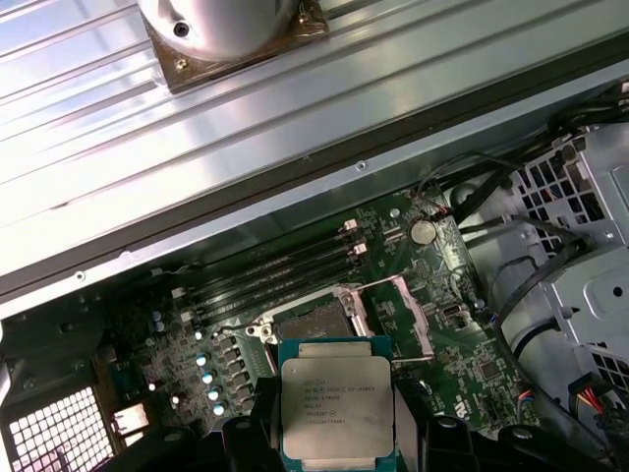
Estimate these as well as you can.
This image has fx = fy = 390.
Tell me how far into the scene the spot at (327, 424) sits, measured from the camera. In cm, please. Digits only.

14.5

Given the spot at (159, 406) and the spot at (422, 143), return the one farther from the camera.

spot at (159, 406)

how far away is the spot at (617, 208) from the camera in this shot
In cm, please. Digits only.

24.1

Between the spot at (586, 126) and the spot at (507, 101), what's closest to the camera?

spot at (507, 101)

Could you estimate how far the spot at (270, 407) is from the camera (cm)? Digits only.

12.6

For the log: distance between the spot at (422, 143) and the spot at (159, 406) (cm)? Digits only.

28.3

